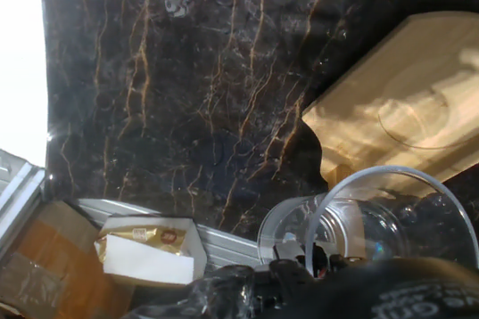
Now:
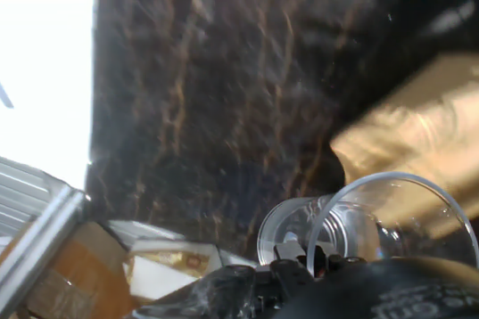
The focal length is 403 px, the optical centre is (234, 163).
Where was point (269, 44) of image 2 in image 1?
[240, 1]
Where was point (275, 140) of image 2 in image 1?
[249, 107]
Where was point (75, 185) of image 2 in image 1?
[36, 163]
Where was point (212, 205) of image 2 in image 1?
[186, 178]
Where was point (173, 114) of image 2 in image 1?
[138, 82]
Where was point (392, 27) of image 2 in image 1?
out of view
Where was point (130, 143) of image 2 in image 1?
[93, 115]
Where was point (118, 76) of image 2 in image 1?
[74, 40]
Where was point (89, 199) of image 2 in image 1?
[52, 176]
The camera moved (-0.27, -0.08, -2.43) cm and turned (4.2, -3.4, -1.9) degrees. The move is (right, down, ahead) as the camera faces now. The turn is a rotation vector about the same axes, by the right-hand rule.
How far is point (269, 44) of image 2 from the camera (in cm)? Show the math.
Same point in image 1: (240, 1)
Lens distortion: small
With the camera's turn undone = (240, 1) rotated by (-4.2, 3.4, 1.9) degrees = (268, 35)
Disparity in y = 35 - 44 = -9 px, too small to triangulate
Depth ≈ 35.0 cm
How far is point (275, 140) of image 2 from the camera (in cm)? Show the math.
Same point in image 1: (249, 107)
Lens distortion: small
With the camera's turn undone = (249, 107) rotated by (-4.2, 3.4, 1.9) degrees = (274, 138)
Disparity in y = 138 - 140 = -2 px, too small to triangulate
Depth ≈ 41.0 cm
